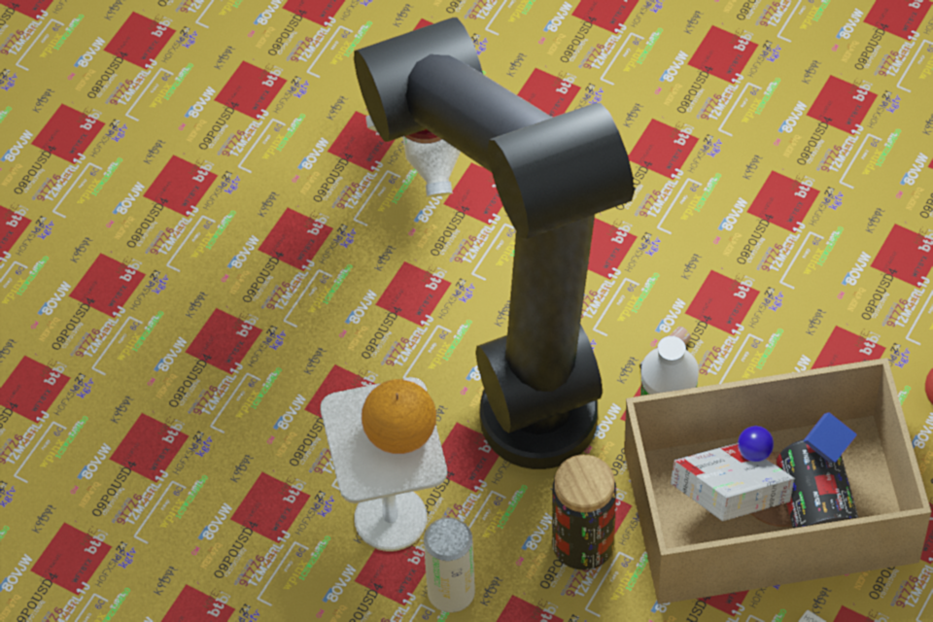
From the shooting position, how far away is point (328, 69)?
3732mm

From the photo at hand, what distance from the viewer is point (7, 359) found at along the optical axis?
351.5 cm

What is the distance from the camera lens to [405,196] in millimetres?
3626

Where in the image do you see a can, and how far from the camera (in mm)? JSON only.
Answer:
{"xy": [816, 487], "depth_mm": 3308}

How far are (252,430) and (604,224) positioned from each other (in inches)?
19.84

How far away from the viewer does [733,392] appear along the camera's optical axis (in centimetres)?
334.3

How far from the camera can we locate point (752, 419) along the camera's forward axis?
3.404 m

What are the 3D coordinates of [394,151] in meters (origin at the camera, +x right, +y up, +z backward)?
(-0.089, 0.197, -3.663)

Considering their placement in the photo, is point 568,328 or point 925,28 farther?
point 925,28

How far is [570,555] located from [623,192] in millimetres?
567

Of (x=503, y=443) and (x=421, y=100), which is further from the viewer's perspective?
(x=503, y=443)

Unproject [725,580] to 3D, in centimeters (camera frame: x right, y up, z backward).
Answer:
(28.8, -30.0, -330.2)

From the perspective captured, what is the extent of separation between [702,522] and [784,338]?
0.268m

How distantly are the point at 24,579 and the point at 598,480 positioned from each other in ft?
2.184

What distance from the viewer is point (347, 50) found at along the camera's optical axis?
3747mm

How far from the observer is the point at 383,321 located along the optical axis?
3.532 meters

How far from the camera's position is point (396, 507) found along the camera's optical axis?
335.7 cm

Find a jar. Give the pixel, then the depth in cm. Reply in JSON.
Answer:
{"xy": [583, 512], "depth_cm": 323.5}
